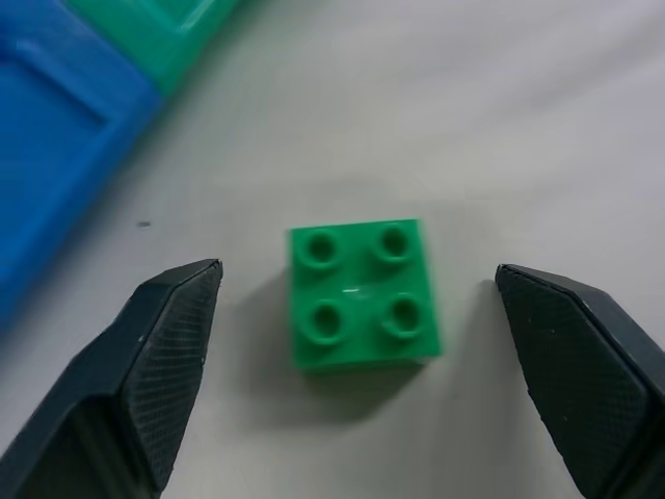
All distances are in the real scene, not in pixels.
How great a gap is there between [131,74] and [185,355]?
7.7 centimetres

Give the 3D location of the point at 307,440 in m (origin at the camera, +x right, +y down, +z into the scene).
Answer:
(-0.006, 0.045, 0.098)

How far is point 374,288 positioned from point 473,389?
0.119 ft

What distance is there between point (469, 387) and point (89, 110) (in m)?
0.117

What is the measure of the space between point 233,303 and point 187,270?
0.085 ft

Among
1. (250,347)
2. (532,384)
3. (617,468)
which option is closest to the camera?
(617,468)

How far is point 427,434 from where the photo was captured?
9.7 centimetres

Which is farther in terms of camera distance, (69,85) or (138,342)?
(69,85)

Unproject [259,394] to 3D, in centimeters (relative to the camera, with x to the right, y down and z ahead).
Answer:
(-1.8, 3.6, 10.2)

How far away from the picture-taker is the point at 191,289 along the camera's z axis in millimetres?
82

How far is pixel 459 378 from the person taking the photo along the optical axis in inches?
3.99

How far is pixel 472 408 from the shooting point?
9.8 centimetres

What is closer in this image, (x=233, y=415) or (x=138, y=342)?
(x=138, y=342)

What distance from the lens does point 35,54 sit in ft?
0.311

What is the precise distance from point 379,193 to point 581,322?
6.7 cm

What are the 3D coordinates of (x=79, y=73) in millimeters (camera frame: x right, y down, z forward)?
(-63, -44, 100)

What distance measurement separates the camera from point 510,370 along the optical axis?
101 millimetres

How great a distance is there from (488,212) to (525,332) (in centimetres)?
3.9

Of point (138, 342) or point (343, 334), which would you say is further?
point (343, 334)

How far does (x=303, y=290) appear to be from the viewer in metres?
0.093

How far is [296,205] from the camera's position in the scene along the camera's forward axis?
0.402ft

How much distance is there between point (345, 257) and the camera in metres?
0.097

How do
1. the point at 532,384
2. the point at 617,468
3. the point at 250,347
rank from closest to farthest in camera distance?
the point at 617,468 < the point at 532,384 < the point at 250,347
